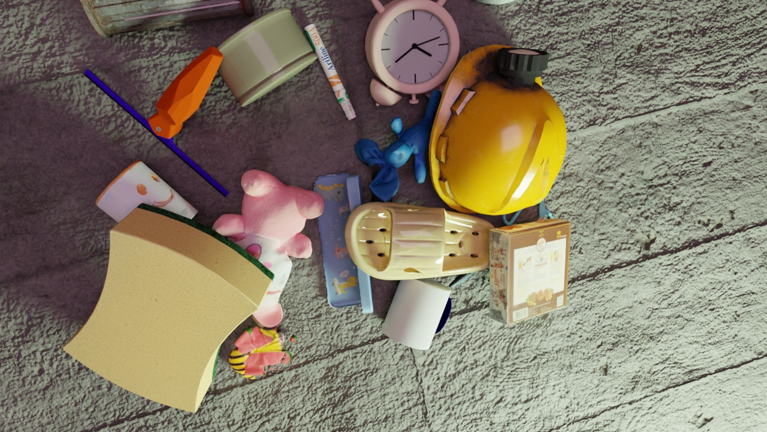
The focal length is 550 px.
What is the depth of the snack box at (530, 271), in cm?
86.4
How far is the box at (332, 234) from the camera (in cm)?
82.6
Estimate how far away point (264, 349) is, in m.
0.808
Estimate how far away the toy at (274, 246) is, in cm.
79.1
